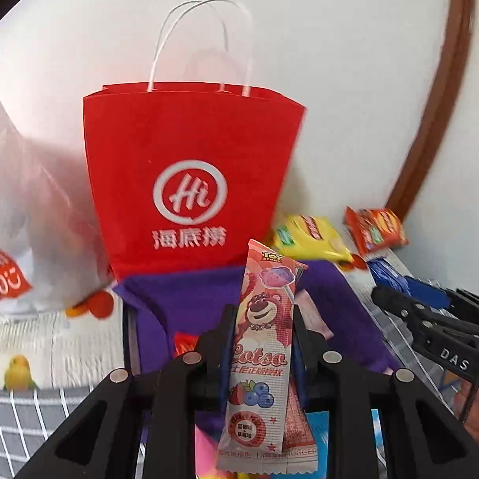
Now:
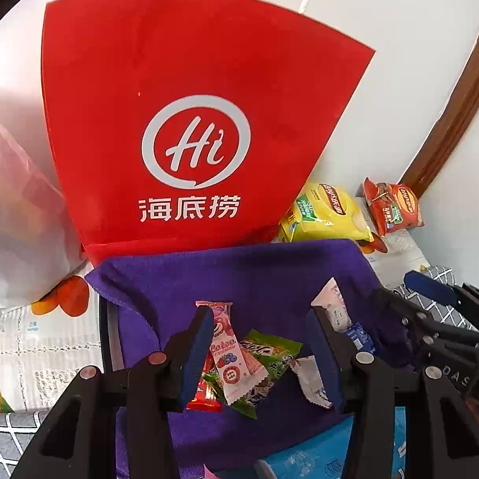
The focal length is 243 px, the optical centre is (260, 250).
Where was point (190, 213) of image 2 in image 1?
[189, 241]
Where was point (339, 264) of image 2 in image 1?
[315, 279]
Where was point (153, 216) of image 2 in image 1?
[163, 244]
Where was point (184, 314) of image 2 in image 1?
[186, 318]
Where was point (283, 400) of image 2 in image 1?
hidden
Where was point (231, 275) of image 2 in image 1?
[224, 290]
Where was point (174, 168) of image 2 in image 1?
[176, 210]
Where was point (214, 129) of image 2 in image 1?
[201, 182]
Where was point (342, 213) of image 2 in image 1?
[320, 238]
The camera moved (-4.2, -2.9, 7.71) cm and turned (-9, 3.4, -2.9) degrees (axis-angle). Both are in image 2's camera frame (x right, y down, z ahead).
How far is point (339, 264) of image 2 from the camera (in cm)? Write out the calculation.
Match in image 1: (315, 279)
Lens distortion: small
With the camera's turn undone = (315, 279) rotated by (9, -3.4, 2.9) degrees = (299, 243)
Parallax in x = 299 - 339 = -40 px
Pixels from centre = 299 - 260 = 39 px
Depth = (focal length · move right - pixels from centre · move ahead) / parallax = (243 · (-4.2) - 39 · 7.71) / (-40) = (-1020.6 - 300.69) / (-40) = -1321.29 / (-40) = 33.0 cm
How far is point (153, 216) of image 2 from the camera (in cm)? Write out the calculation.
Match in image 1: (163, 244)
Lens distortion: too large to triangulate
Estimated depth ≈ 20.4 cm
